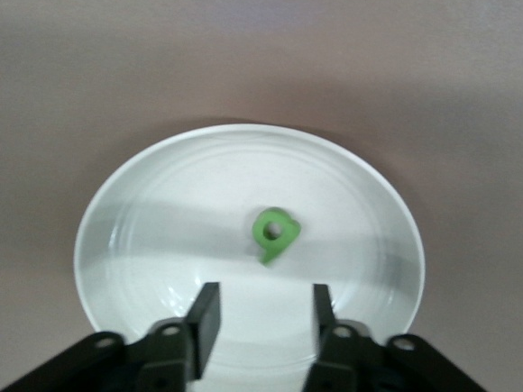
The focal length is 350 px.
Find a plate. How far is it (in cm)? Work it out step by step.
Position in the image: (165, 230)
Edge pixels: (75, 258), (423, 258)
Size in the image = 423 − 75 = 348 px
Real size ≈ 19.0 cm
Distance = focal length × real size ÷ size in the image = 350 × 19.0 ÷ 348 = 19.1 cm
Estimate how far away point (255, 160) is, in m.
0.191
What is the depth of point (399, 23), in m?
0.172
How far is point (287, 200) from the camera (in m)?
0.202
